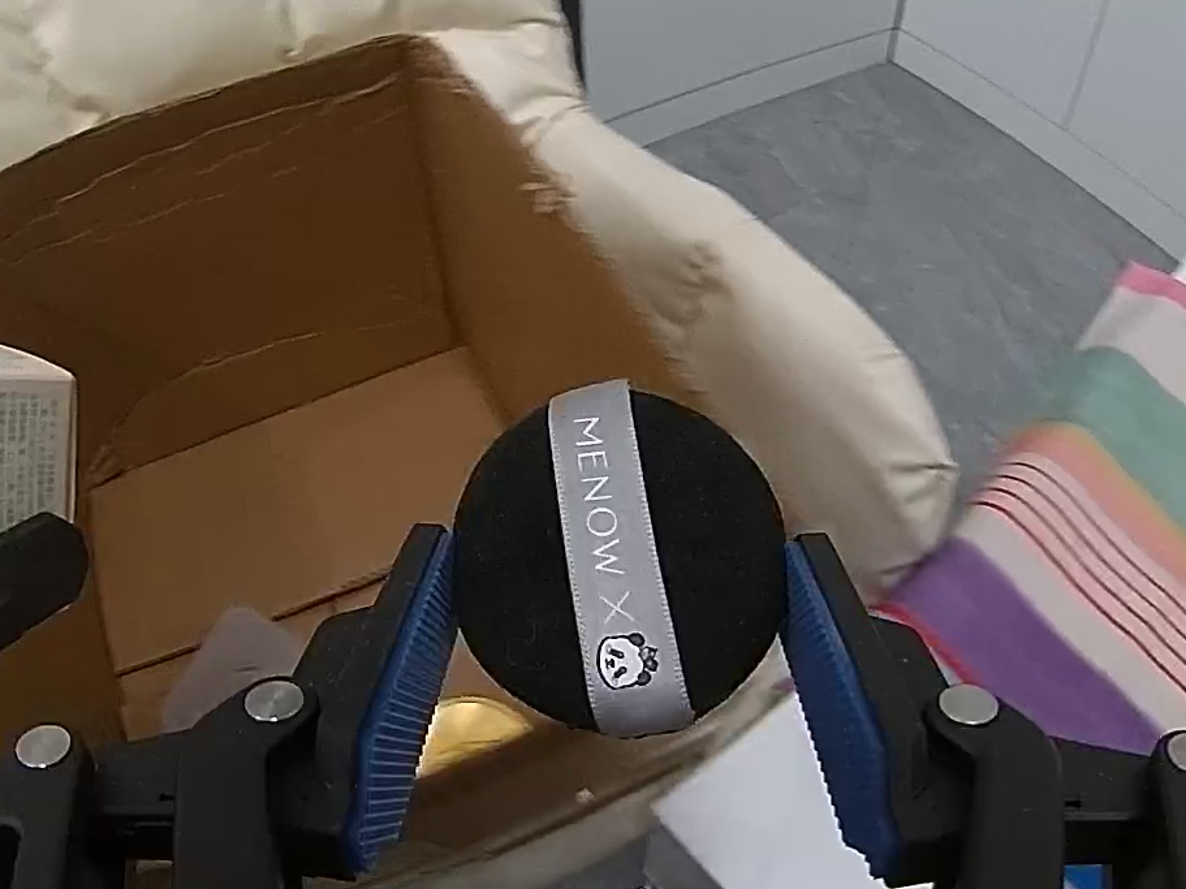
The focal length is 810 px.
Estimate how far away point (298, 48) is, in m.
0.483
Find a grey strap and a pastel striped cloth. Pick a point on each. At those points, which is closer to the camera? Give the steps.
Grey strap: pixel (609, 547), depth: about 11.6 cm
Pastel striped cloth: pixel (1152, 565), depth: about 34.3 cm
Compare the depths: 11.6 < 34.3
Answer: grey strap
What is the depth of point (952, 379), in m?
1.020
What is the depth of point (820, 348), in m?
0.364
